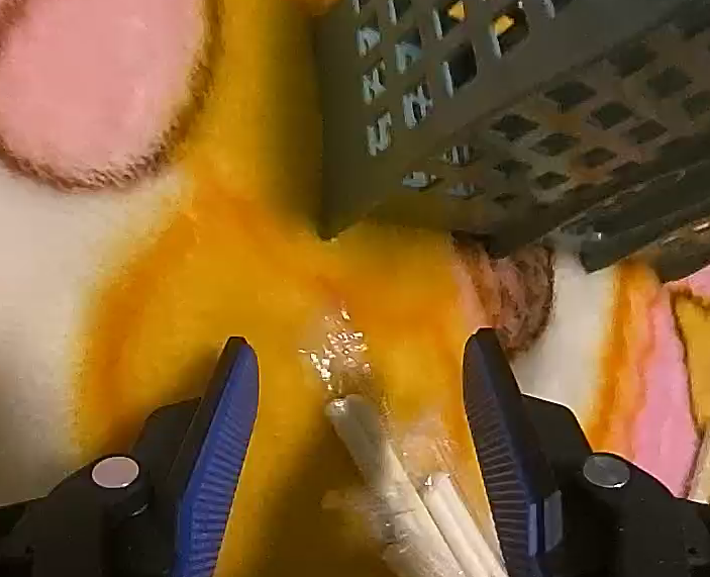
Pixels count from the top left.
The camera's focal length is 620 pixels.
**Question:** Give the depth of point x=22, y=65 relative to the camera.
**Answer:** ~118 mm

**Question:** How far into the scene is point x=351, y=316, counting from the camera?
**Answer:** ~152 mm

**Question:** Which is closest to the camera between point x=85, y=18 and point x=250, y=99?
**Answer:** Point x=85, y=18

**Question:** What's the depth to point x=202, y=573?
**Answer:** ~79 mm

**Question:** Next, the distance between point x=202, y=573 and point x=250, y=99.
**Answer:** ~113 mm

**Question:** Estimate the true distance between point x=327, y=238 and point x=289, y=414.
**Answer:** ~45 mm

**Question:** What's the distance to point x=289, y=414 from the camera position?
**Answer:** ~136 mm

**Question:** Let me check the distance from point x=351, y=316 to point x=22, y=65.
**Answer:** ~97 mm

